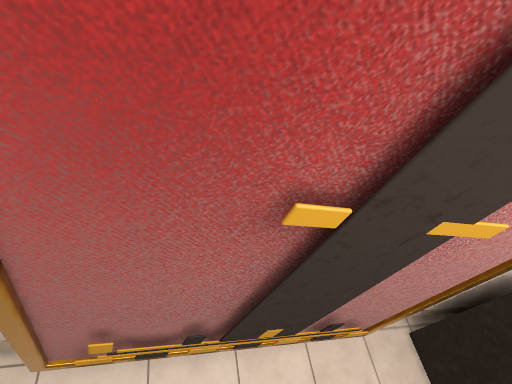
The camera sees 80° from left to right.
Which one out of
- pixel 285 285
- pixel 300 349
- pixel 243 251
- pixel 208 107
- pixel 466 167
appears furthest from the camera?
pixel 300 349

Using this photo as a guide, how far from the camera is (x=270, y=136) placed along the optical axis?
1.414 ft

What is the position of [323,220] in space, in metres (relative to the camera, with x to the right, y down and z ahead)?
(0.123, 0.052, 0.556)

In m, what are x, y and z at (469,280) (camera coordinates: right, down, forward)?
(0.870, 0.360, 1.247)

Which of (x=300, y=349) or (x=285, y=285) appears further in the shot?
(x=300, y=349)

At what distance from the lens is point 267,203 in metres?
0.562

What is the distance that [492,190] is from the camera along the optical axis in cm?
57.5

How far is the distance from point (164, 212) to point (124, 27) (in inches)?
12.20

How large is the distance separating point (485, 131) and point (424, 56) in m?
0.156

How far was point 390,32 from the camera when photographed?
33.8 cm

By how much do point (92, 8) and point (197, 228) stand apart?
0.395 metres

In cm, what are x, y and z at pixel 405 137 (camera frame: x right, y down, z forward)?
(23.5, -8.6, 48.2)

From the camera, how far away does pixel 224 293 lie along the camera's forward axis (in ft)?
2.932

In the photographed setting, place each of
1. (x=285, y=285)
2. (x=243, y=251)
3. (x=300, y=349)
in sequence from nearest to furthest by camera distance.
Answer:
(x=243, y=251) < (x=285, y=285) < (x=300, y=349)

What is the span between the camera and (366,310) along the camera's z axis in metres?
1.368

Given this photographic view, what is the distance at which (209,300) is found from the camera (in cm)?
91.9

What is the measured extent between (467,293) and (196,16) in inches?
106.06

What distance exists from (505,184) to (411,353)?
7.406 ft

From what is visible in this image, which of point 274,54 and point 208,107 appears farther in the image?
point 208,107

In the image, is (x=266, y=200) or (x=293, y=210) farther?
(x=266, y=200)

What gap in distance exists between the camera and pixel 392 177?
1.613ft

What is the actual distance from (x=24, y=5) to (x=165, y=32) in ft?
0.380

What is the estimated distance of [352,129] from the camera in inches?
17.62
